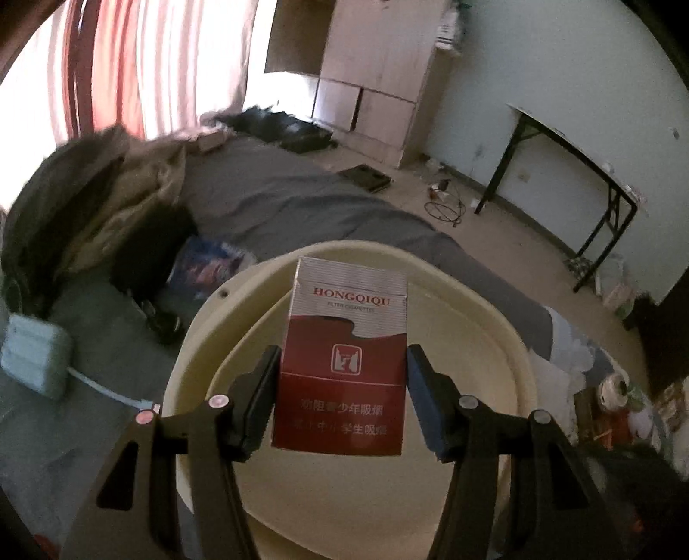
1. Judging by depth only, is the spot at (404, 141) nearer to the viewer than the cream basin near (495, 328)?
no
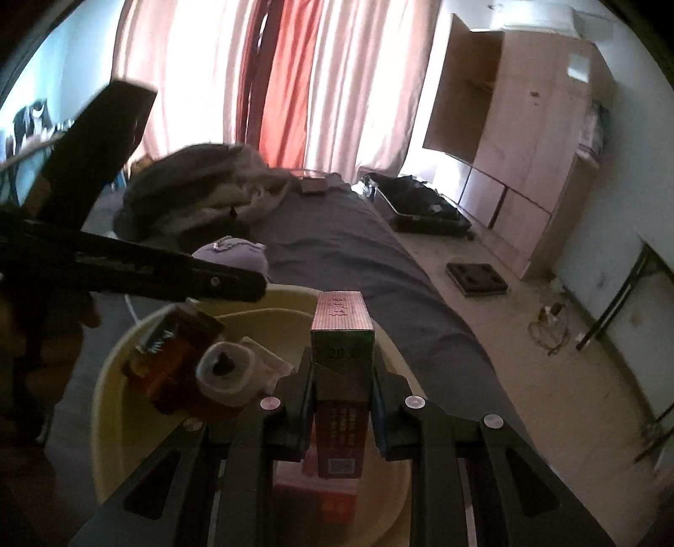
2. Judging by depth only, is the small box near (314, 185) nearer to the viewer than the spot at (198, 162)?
no
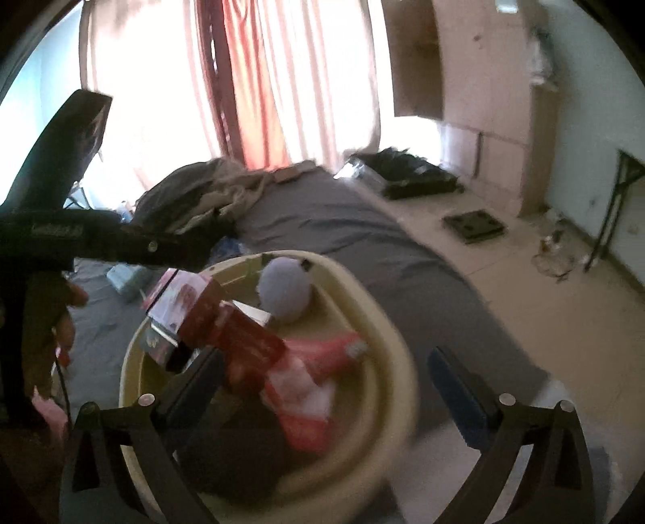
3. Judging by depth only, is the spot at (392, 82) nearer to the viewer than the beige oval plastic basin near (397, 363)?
no
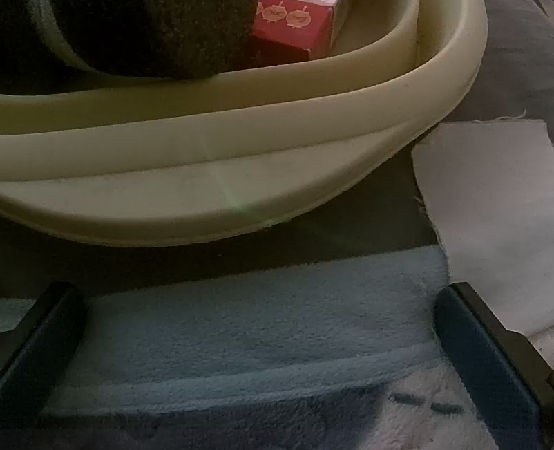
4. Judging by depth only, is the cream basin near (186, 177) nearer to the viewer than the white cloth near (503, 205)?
yes
